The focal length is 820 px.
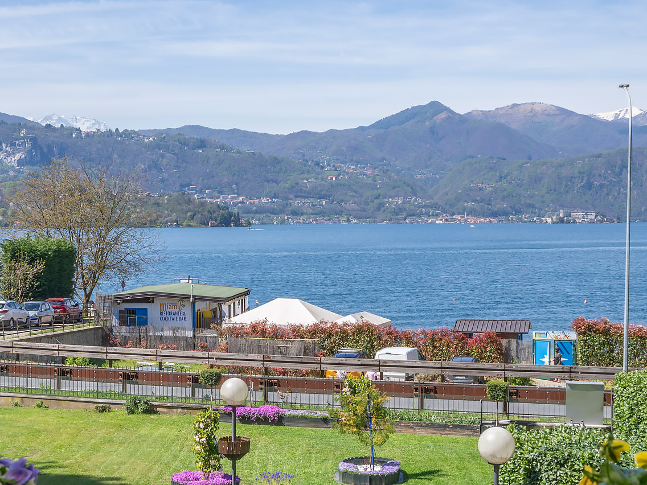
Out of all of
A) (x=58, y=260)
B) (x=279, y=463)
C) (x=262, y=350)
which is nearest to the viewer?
(x=279, y=463)

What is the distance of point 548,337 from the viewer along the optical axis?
1342 inches

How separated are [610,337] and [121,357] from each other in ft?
58.7

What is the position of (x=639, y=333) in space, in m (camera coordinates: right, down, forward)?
(11.70, 3.39, 30.79)

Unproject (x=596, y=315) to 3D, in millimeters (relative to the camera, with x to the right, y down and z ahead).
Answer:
(23399, 6335, 71171)

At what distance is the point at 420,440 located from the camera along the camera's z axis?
19.1 m

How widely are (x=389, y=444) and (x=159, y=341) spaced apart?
69.9 ft

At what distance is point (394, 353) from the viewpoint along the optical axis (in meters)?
29.3

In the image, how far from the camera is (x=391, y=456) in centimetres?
1739

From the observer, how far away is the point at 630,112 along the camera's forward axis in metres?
25.9

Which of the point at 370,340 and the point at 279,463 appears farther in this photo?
the point at 370,340

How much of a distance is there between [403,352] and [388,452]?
11.5m

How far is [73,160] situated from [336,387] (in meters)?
59.6

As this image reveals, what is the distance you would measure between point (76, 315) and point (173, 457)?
29.9 meters

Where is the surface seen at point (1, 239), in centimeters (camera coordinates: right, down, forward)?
(-1998, -17, 5050)

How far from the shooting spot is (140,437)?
721 inches

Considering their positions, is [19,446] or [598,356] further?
[598,356]

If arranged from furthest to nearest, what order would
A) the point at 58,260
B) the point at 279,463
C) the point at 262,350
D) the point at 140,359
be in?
the point at 58,260 > the point at 262,350 > the point at 140,359 > the point at 279,463

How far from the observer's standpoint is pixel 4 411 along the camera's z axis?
2052 cm

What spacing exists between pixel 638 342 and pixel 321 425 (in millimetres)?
15429

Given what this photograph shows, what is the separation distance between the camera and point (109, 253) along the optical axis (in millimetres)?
50046

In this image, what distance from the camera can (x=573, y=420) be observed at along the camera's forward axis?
61.2ft
